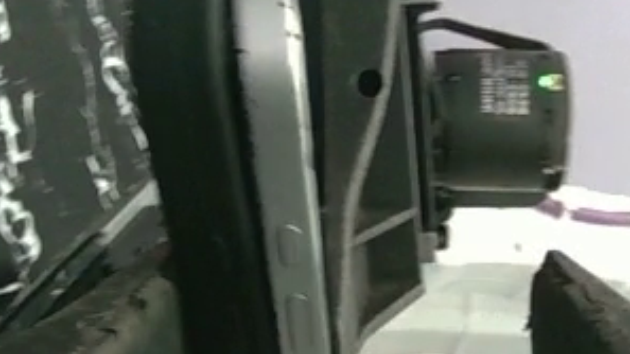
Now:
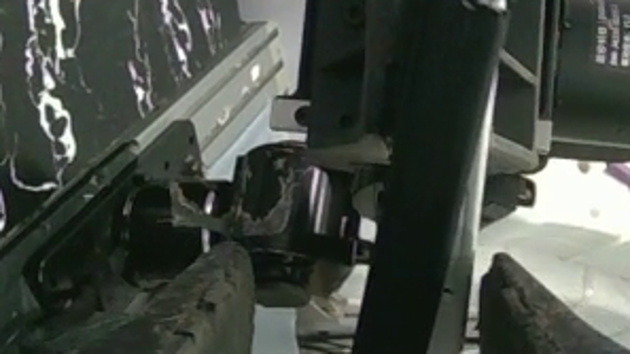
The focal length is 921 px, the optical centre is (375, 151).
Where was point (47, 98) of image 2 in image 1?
[5, 202]
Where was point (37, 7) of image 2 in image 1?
out of view
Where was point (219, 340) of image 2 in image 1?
on the gripper
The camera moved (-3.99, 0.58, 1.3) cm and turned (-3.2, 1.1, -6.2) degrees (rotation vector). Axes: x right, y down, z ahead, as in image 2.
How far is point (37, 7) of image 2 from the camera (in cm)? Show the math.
In image 1: out of view, so can't triangulate
Depth ≈ 47.9 cm
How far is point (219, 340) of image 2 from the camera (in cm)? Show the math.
In image 1: it moves with the camera, so can't triangulate
Depth ≈ 10.4 cm
